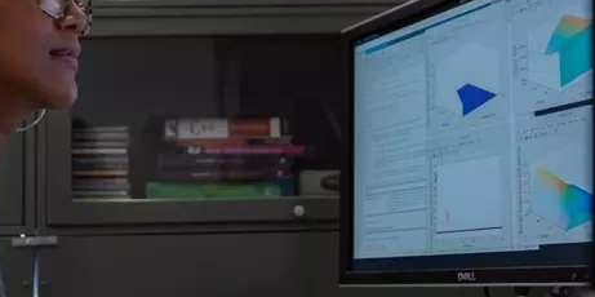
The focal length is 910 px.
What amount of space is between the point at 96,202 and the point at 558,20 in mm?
985

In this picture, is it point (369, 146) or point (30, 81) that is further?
point (369, 146)

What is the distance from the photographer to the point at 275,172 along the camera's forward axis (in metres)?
1.93

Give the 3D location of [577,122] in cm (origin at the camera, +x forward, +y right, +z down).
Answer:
(104, 31, -3)

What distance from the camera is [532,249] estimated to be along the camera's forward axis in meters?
1.10

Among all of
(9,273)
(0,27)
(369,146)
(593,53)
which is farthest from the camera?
(9,273)

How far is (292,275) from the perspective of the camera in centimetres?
178

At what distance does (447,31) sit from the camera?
4.17 feet

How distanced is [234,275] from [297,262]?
13cm

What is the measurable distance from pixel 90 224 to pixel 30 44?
25.2 inches

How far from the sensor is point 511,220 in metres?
1.13

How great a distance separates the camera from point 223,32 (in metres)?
1.84

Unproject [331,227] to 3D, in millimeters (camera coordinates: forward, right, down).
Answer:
(1802, 65, 156)

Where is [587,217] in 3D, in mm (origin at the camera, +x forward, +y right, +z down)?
(1000, 308, 74)

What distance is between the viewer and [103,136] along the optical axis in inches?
74.3

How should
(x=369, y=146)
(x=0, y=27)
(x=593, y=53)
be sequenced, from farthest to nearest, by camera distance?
(x=369, y=146)
(x=0, y=27)
(x=593, y=53)

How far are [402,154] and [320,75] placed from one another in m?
0.64

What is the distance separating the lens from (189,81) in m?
1.98

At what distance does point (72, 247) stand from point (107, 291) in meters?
0.11

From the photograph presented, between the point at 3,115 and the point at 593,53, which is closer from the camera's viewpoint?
the point at 593,53

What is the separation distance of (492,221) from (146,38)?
0.93m

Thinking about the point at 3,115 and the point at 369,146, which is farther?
the point at 369,146

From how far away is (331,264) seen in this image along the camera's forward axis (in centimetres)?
179
